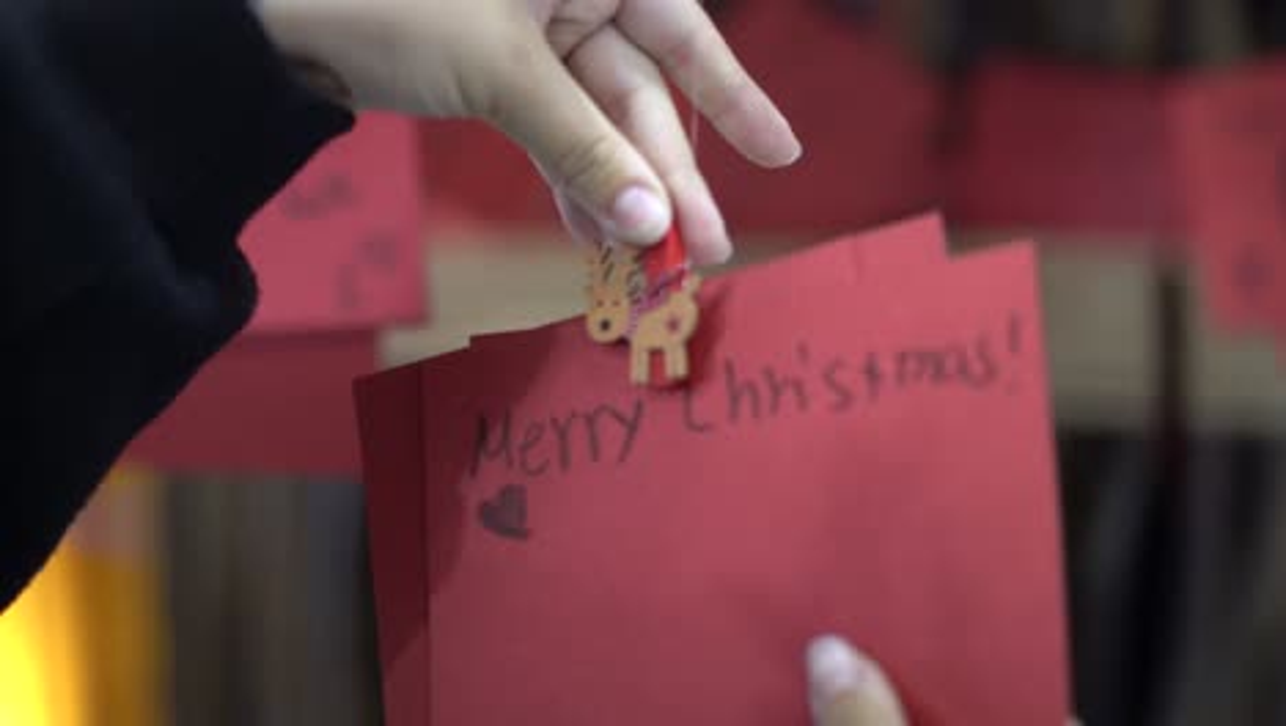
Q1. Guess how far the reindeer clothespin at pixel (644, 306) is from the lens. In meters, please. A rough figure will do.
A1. 0.58 metres

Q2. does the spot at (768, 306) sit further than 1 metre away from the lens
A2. no

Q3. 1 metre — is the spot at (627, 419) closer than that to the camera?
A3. yes

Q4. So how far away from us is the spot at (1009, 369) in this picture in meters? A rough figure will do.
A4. 0.53 metres

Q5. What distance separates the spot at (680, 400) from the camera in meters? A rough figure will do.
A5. 0.57 metres

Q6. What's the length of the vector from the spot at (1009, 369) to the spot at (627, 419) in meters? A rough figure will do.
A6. 0.10 metres

